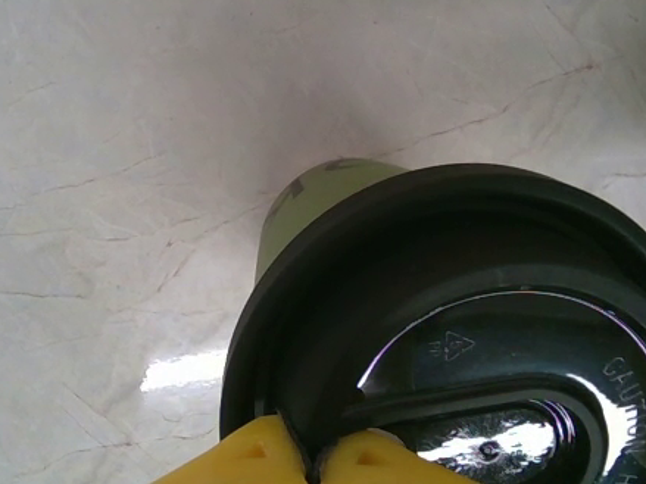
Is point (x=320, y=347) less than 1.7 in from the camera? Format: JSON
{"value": false}
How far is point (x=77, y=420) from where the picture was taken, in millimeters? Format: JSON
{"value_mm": 230}
